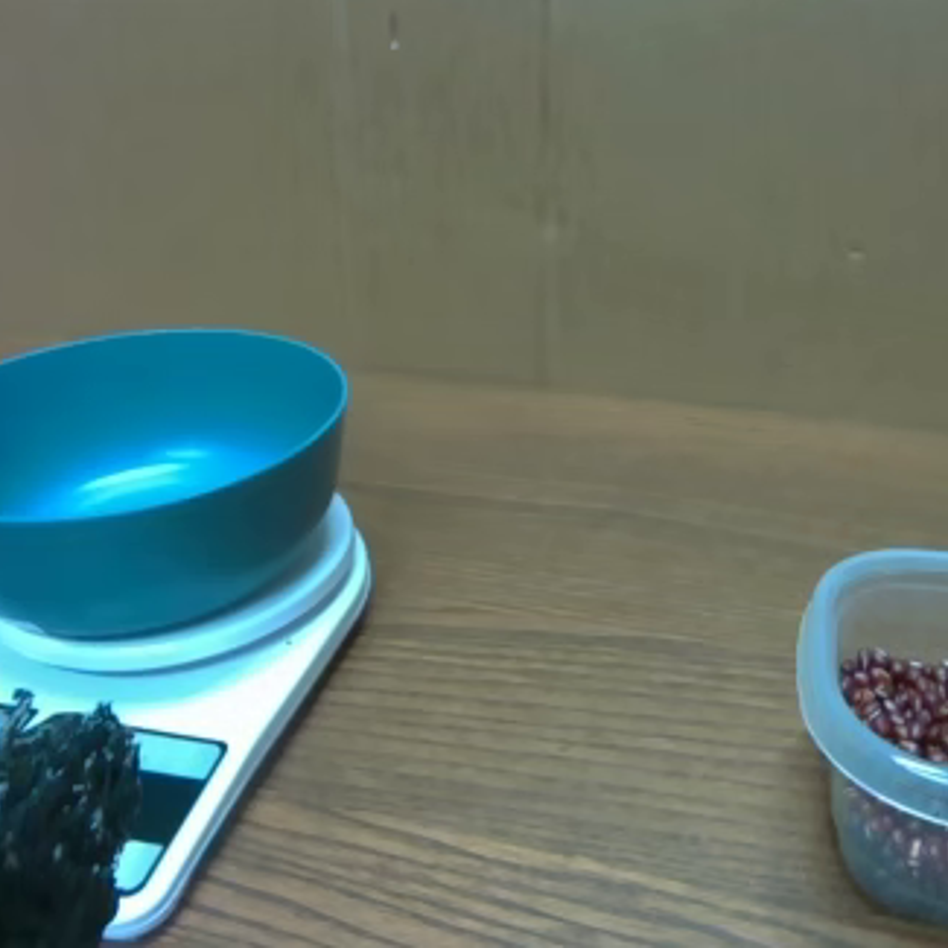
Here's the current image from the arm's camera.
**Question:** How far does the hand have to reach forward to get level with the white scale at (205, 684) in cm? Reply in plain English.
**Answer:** The white scale: 19.7 cm.

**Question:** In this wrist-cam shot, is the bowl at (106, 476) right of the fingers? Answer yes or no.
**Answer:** no

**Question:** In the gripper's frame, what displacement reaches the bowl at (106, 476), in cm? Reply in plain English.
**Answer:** The TCP reaches the bowl at (106, 476) after a tool-frame translation of 22.5 cm left, 12.9 cm down and 30.2 cm forward.

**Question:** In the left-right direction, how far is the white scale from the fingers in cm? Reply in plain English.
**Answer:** Looks like 14.4 cm left.

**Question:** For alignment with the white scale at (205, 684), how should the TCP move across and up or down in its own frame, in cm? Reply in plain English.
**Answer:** The gripper should go 14.4 cm left and 15.8 cm down.

